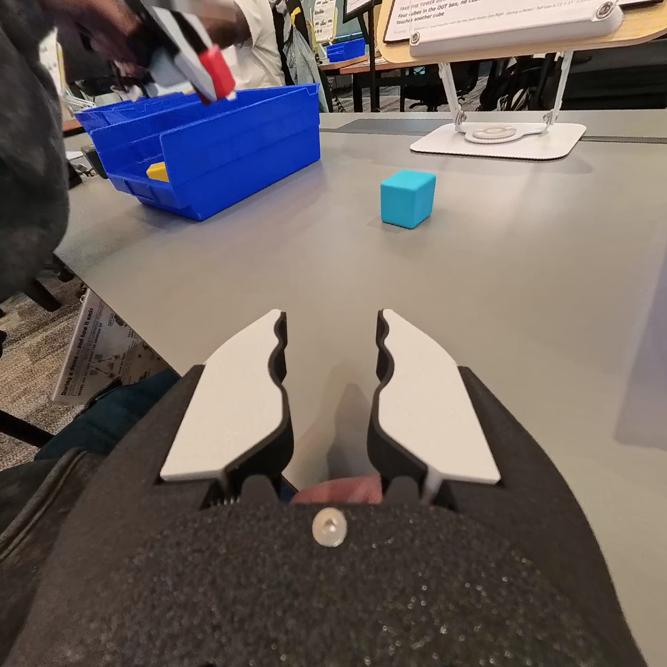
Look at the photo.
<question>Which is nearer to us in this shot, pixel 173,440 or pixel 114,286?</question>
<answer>It's pixel 173,440.</answer>
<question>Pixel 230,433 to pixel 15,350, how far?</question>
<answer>Just about 81.8 inches.</answer>
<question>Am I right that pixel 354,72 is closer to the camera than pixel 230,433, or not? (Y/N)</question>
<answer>N.</answer>
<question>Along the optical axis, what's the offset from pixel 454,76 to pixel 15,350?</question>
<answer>Approximately -26.7 inches.</answer>
